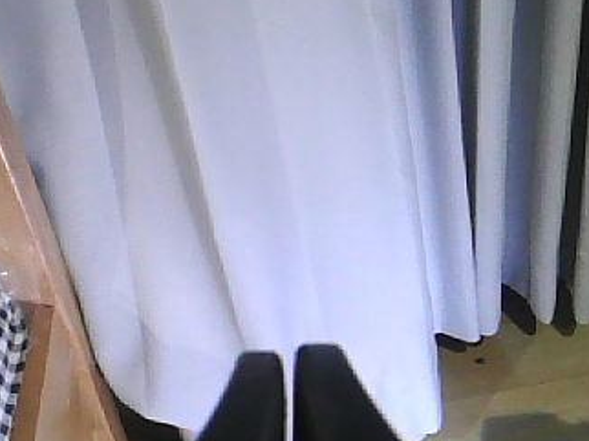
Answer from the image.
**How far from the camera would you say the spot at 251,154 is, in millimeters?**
954

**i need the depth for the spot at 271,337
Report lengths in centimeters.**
104.3

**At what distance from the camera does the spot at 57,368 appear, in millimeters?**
928

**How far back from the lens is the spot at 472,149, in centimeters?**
116.4

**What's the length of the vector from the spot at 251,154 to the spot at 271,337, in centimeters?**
22.3

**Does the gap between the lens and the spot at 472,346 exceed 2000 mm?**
no

